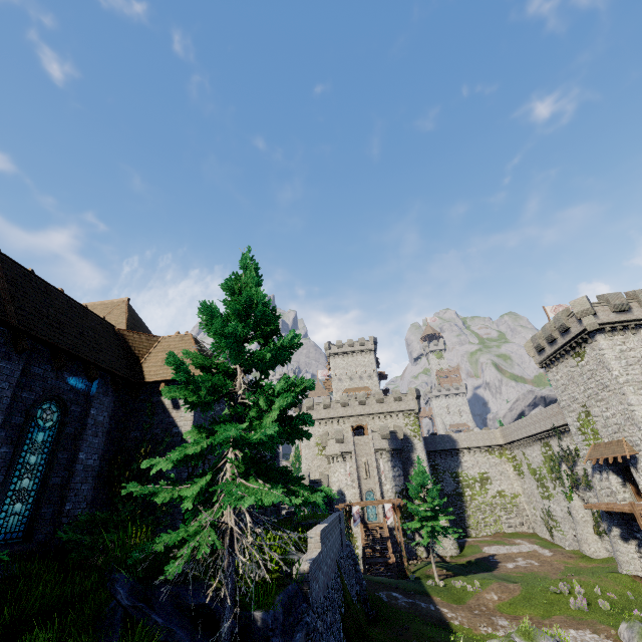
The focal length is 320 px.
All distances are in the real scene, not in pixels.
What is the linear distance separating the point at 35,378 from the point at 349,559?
21190mm

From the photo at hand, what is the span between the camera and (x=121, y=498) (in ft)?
38.0

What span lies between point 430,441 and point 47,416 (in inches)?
2324

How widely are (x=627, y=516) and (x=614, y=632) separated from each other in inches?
506

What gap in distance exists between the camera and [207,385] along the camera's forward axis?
766 centimetres

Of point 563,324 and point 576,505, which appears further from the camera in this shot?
point 576,505

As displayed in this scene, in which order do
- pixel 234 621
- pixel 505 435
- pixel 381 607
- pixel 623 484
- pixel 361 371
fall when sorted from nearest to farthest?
pixel 234 621 → pixel 381 607 → pixel 623 484 → pixel 505 435 → pixel 361 371

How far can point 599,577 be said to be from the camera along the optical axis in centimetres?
2725

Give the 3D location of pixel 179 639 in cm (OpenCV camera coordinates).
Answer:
(-252, 566, 571)

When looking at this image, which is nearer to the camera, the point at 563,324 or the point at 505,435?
the point at 563,324

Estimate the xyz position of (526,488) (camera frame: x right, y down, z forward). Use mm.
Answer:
(32872, 26764, 51438)

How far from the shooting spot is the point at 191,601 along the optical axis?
20.2ft

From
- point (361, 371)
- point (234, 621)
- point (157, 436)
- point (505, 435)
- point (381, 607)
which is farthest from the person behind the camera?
point (361, 371)

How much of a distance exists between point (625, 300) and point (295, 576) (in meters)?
36.0

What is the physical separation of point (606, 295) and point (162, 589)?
126ft

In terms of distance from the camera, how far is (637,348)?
28078 millimetres

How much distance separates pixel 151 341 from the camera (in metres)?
16.3

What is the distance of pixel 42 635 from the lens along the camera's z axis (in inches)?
230

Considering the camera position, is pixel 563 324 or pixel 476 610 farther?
pixel 563 324

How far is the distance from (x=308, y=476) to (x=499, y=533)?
108 feet

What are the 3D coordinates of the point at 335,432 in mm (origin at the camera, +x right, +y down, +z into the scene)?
(2233, 17171, 49281)

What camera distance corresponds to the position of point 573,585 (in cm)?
2667

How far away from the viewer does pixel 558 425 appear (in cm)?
4031
